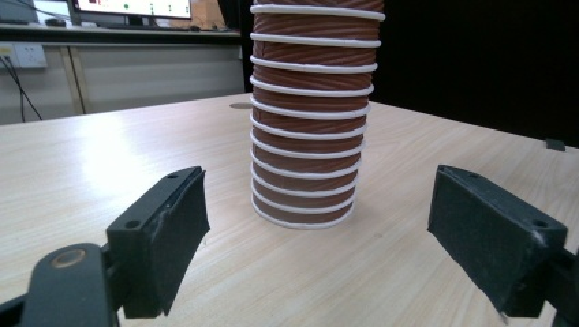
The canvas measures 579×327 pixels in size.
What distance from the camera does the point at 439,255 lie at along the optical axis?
19.6cm

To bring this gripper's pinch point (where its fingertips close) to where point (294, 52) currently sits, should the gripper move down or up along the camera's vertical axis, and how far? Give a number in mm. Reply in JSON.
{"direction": "up", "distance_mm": 71}

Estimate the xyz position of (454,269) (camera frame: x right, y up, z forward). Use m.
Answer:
(0.105, -0.067, 0.186)

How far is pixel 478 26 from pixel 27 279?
2.464 feet

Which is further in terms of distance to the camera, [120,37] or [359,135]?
[120,37]

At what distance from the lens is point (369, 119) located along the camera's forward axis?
19.46 inches

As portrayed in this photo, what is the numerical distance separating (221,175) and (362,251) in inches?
6.05

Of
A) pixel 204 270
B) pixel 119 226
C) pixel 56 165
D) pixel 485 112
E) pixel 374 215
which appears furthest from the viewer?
pixel 485 112

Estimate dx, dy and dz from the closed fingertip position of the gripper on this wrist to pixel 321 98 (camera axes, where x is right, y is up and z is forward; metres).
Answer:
(0.009, 0.045, 0.066)

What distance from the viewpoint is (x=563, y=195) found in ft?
0.93

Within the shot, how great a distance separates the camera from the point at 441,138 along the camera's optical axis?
426 mm

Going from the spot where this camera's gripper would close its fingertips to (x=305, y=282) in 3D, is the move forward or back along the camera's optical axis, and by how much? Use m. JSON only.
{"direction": "forward", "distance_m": 0.058}

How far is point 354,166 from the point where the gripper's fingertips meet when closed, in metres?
0.11

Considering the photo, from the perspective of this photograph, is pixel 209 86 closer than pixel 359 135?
No

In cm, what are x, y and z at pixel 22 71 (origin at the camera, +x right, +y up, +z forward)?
(-105.7, 36.5, 116.8)

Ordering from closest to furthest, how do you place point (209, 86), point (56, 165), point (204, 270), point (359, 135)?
point (204, 270) < point (359, 135) < point (56, 165) < point (209, 86)

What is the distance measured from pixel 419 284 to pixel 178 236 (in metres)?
0.15

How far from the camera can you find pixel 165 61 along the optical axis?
4.945ft

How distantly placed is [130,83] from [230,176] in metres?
1.41

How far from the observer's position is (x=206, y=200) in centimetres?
24.5

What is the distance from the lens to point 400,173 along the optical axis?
1.014 ft

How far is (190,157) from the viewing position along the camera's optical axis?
0.32 m

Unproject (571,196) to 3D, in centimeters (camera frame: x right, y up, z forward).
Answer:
(27.2, -3.3, 28.2)

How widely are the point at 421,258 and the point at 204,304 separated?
138 mm

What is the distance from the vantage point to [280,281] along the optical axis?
17.1 centimetres

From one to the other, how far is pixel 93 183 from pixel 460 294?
295 mm

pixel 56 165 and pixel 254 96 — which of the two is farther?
pixel 56 165
